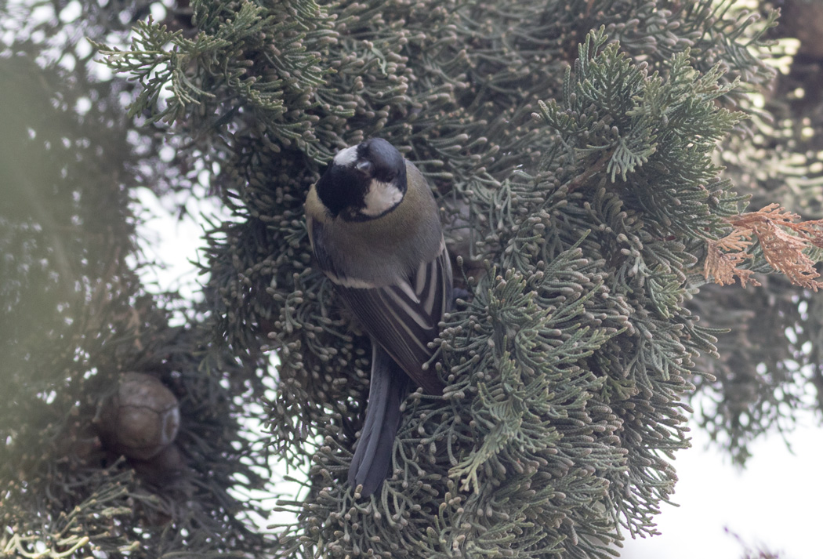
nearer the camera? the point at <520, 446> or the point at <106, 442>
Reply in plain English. the point at <520, 446>
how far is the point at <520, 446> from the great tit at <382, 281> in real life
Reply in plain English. About 10.0 centimetres, straight-line.
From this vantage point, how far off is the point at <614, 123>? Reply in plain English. 32.7 centimetres.
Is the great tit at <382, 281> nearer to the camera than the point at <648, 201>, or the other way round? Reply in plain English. The point at <648, 201>, by the look of it.
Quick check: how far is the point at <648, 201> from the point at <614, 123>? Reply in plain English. My estimate is 2.7 centimetres.
